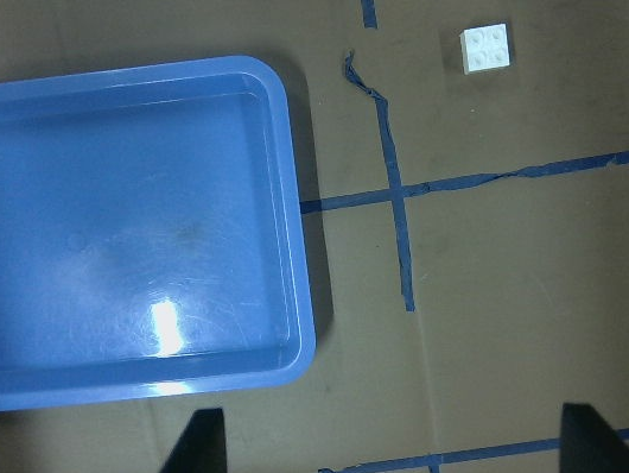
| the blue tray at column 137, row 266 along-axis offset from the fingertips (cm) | 31.2 |
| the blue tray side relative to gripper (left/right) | left |
